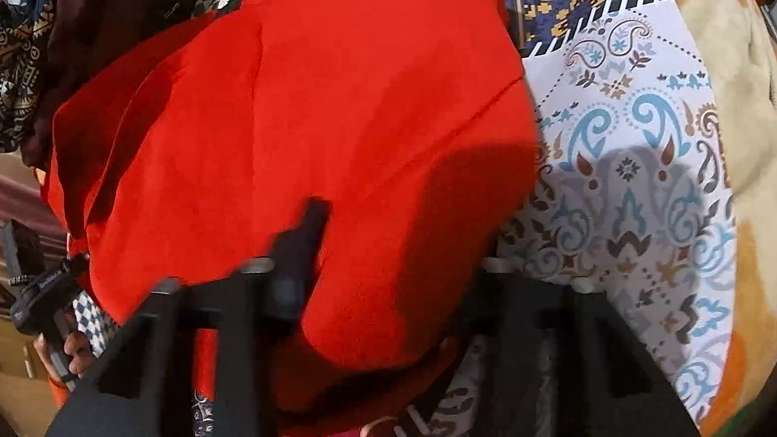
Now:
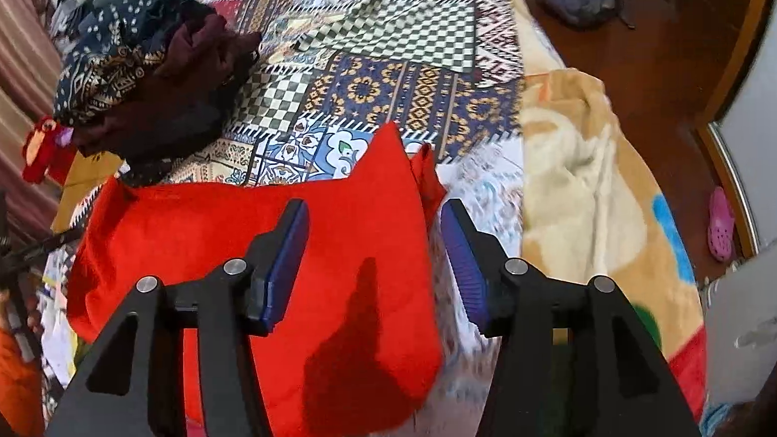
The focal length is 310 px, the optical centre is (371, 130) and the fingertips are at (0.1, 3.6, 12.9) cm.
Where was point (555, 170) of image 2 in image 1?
[743, 66]
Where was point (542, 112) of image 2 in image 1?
out of view
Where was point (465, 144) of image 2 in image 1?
[559, 17]
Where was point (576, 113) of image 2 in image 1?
out of view
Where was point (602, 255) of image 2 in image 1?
out of view
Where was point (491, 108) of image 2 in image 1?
out of view
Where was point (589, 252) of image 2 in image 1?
out of view
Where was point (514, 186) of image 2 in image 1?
[703, 103]
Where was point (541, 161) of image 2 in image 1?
[721, 45]
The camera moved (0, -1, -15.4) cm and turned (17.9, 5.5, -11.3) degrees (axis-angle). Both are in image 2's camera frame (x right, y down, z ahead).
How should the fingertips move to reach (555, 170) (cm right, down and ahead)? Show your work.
Same point in image 1: (743, 66)
Lens distortion: too large to triangulate
Depth by eye ≈ 22.3 cm
Right of the camera ≈ 15.3 cm
Down from the camera ≈ 3.3 cm
From the fingertips = (right, down, depth) - fingertips = (15.3, 3.3, 22.3) - (0.1, 3.6, 12.9) = (15.2, -0.3, 9.4) cm
Is that point where the fingertips would close? no
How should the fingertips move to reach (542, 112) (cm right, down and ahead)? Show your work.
Same point in image 1: out of view, so can't triangulate
Depth by eye ≈ 26.9 cm
Right of the camera ≈ 16.7 cm
Down from the camera ≈ -1.8 cm
From the fingertips = (right, down, depth) - fingertips = (16.7, -1.8, 26.9) - (0.1, 3.6, 12.9) = (16.6, -5.4, 14.0) cm
Is that point where the fingertips would close? no
